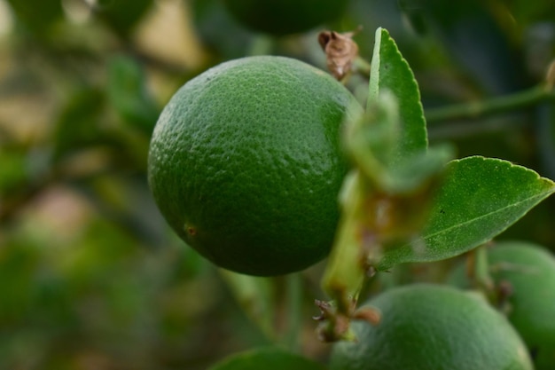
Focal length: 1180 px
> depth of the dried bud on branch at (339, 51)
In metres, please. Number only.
0.289
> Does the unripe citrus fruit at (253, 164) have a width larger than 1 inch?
yes
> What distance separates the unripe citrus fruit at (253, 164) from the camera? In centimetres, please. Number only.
25.1
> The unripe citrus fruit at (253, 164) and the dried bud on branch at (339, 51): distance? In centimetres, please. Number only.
5.1
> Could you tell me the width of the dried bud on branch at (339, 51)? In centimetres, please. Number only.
0.8
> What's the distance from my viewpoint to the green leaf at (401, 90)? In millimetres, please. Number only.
248
